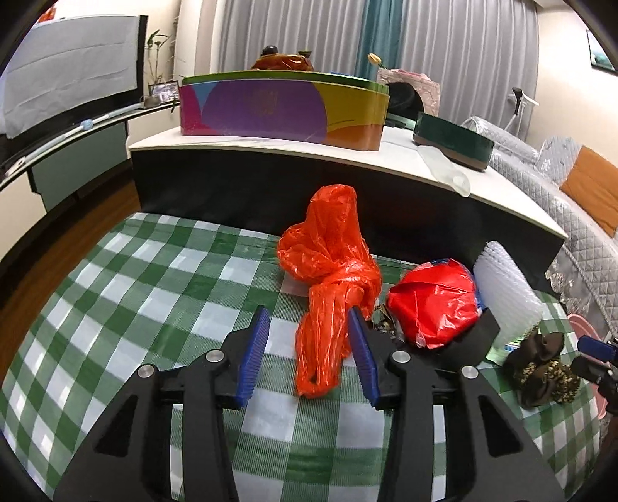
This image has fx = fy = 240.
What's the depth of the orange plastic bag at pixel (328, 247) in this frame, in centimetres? 16.7 cm
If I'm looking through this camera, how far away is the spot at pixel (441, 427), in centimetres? 11.4 cm
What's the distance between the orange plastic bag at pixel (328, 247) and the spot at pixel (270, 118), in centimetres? 15.0 cm
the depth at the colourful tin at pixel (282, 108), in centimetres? 20.5 cm
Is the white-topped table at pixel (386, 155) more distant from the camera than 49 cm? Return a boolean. False
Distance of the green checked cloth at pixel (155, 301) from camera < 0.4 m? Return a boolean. True
